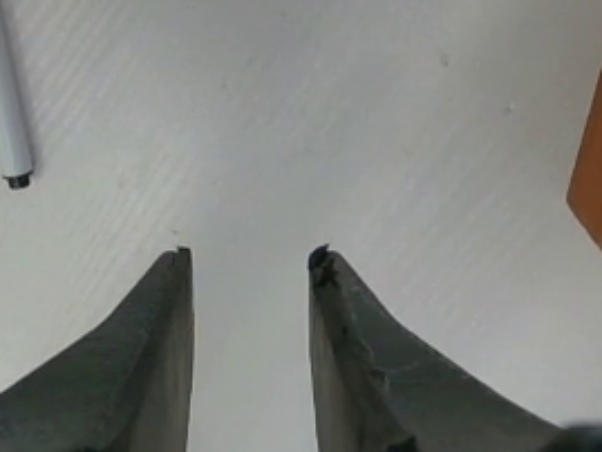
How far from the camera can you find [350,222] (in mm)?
291

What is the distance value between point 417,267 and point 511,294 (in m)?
0.034

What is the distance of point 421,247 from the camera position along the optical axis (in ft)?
0.971

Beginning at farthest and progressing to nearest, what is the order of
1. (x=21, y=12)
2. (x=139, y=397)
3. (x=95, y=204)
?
(x=95, y=204) → (x=21, y=12) → (x=139, y=397)

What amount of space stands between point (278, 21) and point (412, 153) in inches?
2.39

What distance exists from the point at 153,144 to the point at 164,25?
1.53 inches

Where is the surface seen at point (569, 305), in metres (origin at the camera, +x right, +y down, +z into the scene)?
(0.092, 0.027, 0.306)

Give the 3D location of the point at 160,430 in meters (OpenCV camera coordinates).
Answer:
(-0.014, 0.021, 0.090)

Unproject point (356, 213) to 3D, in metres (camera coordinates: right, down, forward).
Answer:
(0.018, -0.004, 0.290)

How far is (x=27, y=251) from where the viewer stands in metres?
0.294

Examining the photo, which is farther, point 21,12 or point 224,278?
point 224,278

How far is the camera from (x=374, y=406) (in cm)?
8.4

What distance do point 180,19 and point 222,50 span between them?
16 mm

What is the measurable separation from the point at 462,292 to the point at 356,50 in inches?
3.62

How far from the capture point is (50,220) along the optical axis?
0.947ft

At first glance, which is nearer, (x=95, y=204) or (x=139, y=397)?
(x=139, y=397)

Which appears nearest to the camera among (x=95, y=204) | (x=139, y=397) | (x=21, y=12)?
(x=139, y=397)

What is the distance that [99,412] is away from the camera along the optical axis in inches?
3.19

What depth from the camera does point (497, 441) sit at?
0.073 meters

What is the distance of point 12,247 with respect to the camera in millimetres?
293

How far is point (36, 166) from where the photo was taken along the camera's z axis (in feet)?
0.922

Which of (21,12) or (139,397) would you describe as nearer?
(139,397)

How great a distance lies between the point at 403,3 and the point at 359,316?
0.172 meters
